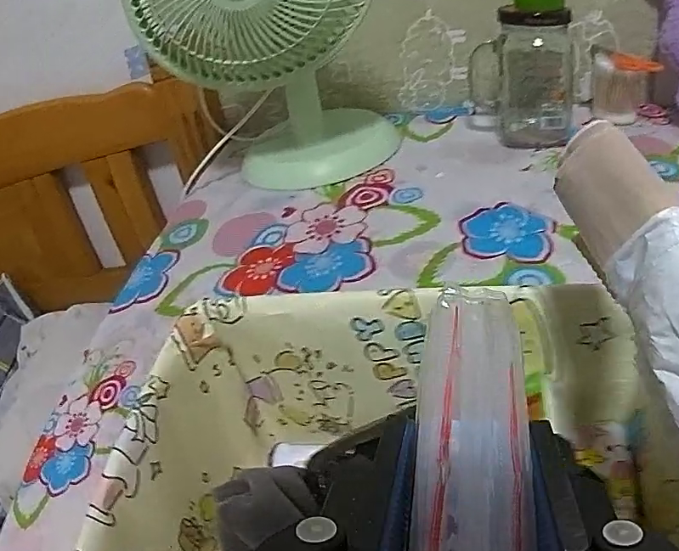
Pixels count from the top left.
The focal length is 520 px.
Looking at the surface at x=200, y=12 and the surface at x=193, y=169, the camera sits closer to the surface at x=200, y=12.
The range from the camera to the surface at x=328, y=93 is 63 cm.
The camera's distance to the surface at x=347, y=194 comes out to 47 cm.
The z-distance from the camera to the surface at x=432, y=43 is 57 cm.
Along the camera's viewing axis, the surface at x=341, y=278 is 37 cm out.
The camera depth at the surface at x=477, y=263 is 35 cm.
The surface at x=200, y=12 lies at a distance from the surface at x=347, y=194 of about 21 cm.
